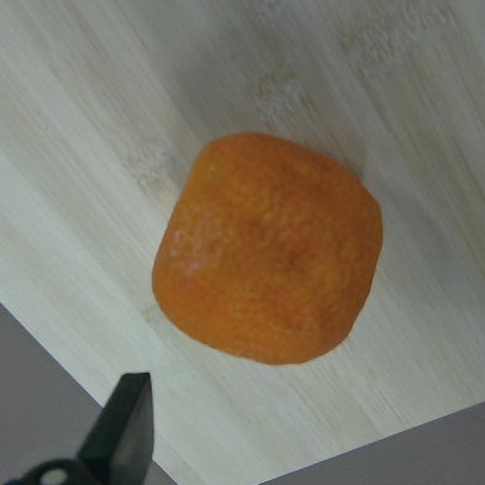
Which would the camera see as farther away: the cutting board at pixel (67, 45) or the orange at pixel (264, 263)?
The cutting board
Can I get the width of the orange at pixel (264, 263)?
About 6.6cm
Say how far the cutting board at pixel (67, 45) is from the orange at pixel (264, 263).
About 10.2cm
